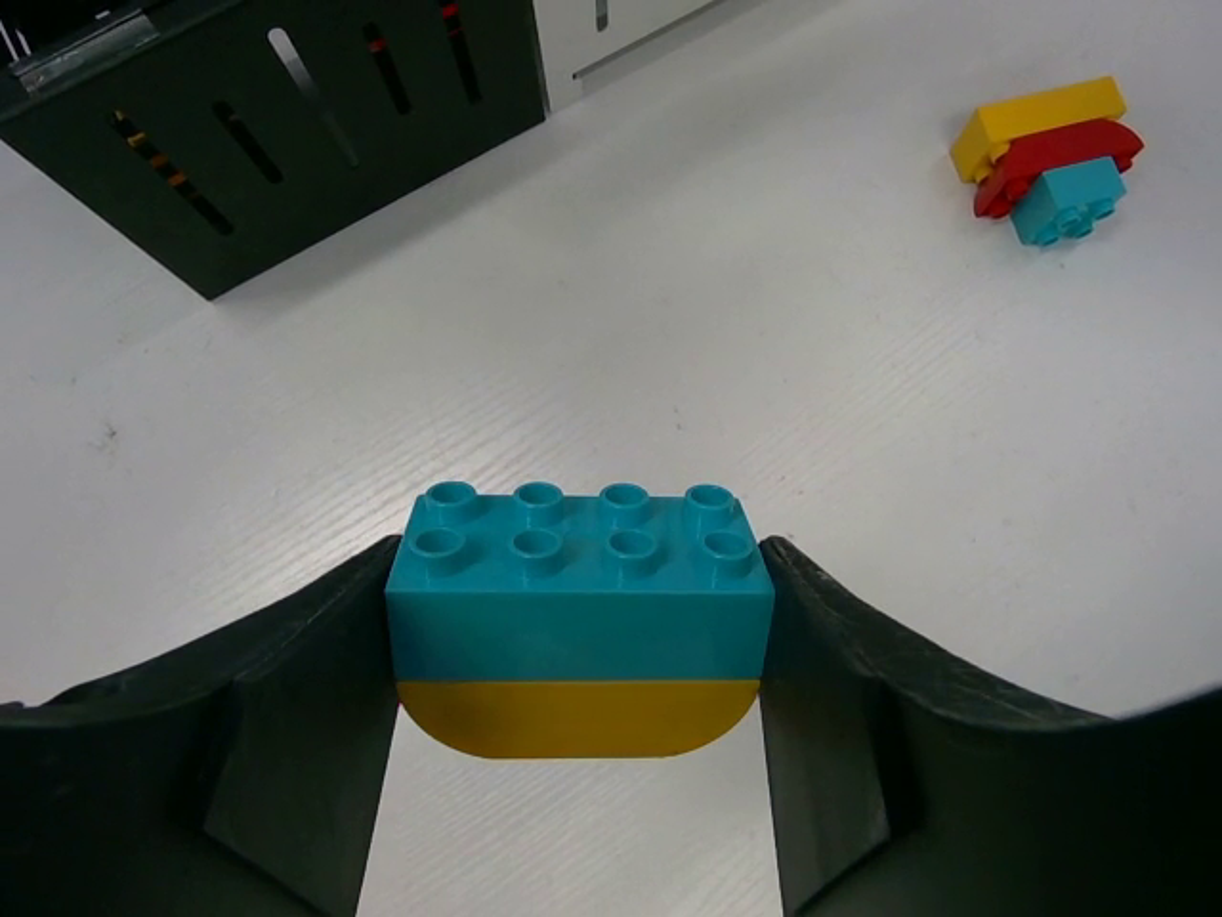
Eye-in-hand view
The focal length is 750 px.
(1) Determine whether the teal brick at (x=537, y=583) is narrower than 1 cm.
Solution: Nope.
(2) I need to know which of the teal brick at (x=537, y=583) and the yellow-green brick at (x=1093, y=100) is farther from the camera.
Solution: The yellow-green brick.
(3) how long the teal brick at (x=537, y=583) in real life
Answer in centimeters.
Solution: About 6.2 cm.
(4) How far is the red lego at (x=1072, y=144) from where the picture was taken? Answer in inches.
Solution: About 12.7 in.
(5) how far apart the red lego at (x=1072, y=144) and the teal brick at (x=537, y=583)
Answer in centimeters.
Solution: About 33.7 cm.
